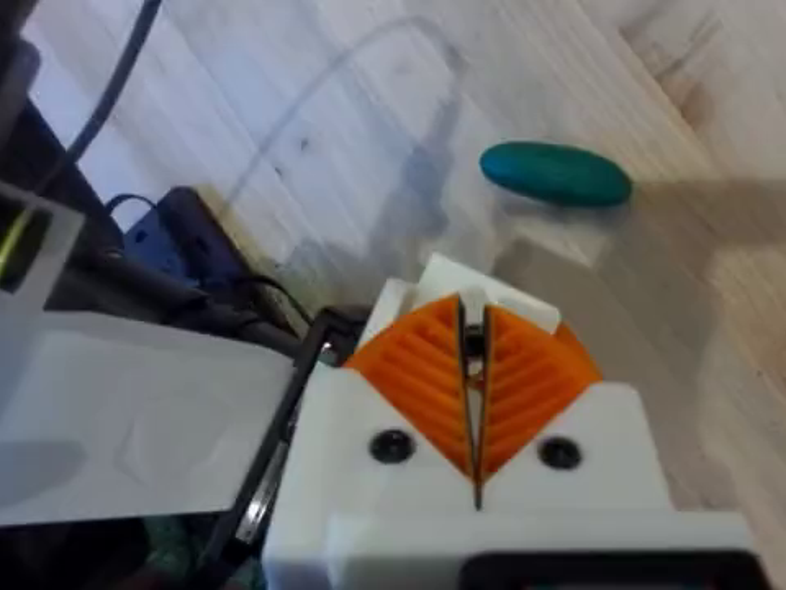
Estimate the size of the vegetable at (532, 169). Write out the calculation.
True size ≈ 9.0 cm
Endpoints: (478, 161), (630, 186)
Size in pixels = √((630 − 478)² + (186 − 161)²) = 154 px
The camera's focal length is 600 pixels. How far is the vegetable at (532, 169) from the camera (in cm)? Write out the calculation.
Distance = focal length × true size ÷ size in pixels = 600 × 9.0 ÷ 154 = 35.1 cm
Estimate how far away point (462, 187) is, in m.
0.385
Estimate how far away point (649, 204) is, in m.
0.360
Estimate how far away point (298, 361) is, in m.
0.202
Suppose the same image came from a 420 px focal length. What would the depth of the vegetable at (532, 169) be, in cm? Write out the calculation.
Distance = focal length × true size ÷ size in pixels = 420 × 9.0 ÷ 154 = 24.5 cm
